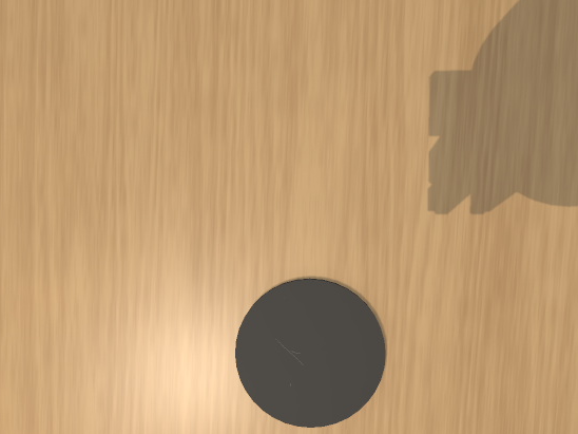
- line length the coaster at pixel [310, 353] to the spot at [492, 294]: 112 mm.
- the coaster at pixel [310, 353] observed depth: 358 mm.
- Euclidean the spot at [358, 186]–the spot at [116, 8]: 173 mm.
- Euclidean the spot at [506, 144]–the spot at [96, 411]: 291 mm.
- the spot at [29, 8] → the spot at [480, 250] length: 298 mm.
